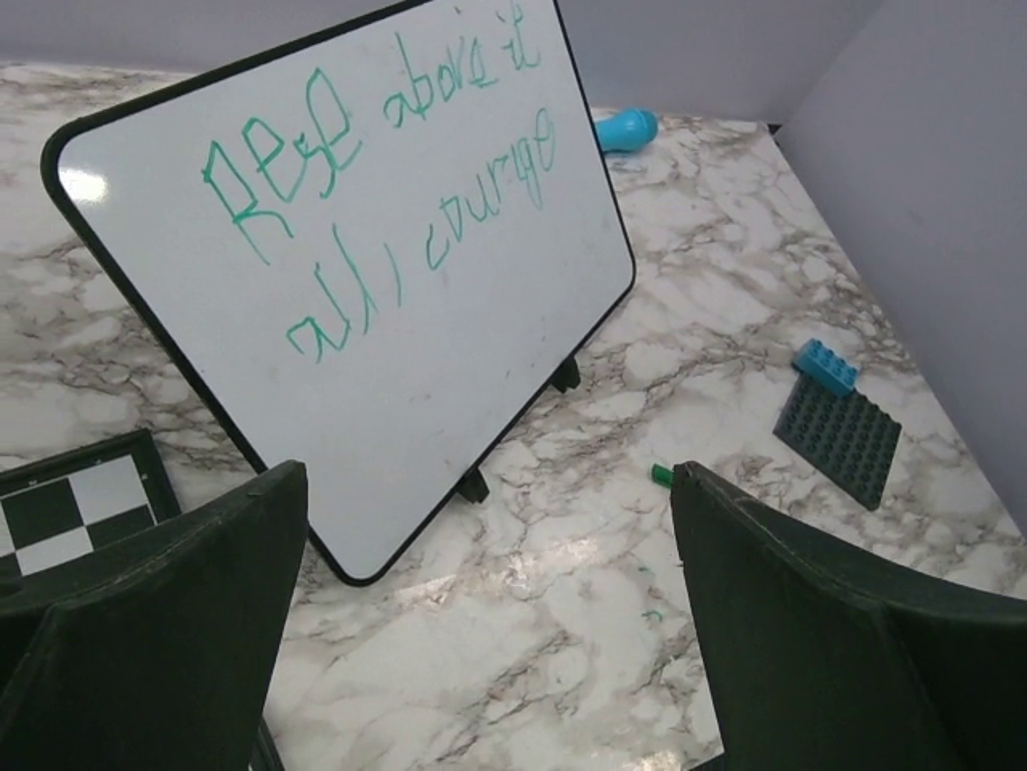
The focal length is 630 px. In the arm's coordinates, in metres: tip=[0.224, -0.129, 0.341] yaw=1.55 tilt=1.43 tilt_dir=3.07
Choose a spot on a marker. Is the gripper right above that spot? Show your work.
Marker: pixel (658, 474)
Spot straight below the gripper: (342, 667)
Gap right in the image ≈ 0.252 m
Gap up in the image ≈ 0.171 m
Image right, in the arm's axes = (cos(yaw), sin(yaw)) = (cos(1.55), sin(1.55)) = (0.021, 1.000)
Image up, in the arm's axes = (-sin(yaw), cos(yaw)) = (-1.000, 0.021)
Move = gap right × image right + gap up × image up = 0.252 × (0.021, 1.000) + 0.171 × (-1.000, 0.021) = (-0.166, 0.256) m
Goal = tip + move = (0.224, -0.129) + (-0.166, 0.256) = (0.058, 0.127) m
Distance to move = √((-0.166)² + 0.256²) = 0.305 m
Lined up (within 0.02 m)? 0.305 ≥ 0.02, so no
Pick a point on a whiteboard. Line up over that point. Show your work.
Whiteboard: pixel (361, 225)
Spot straight below the gripper: (342, 667)
Gap right in the image ≈ -0.038 m, ignoring height (the point only appears right of the landing spot because of the viewpoint)
Gap up in the image ≈ 0.232 m
Image right, in the arm's axes = (cos(yaw), sin(yaw)) = (cos(1.55), sin(1.55)) = (0.021, 1.000)
Image up, in the arm's axes = (-sin(yaw), cos(yaw)) = (-1.000, 0.021)
Move = gap right × image right + gap up × image up = -0.038 × (0.021, 1.000) + 0.232 × (-1.000, 0.021) = (-0.233, -0.033) m
Goal = tip + move = (0.224, -0.129) + (-0.233, -0.033) = (-0.009, -0.162) m
Distance to move = √((-0.233)² + (-0.033)²) = 0.235 m
Lined up already (within 0.02 m)? 0.235 ≥ 0.02, so no
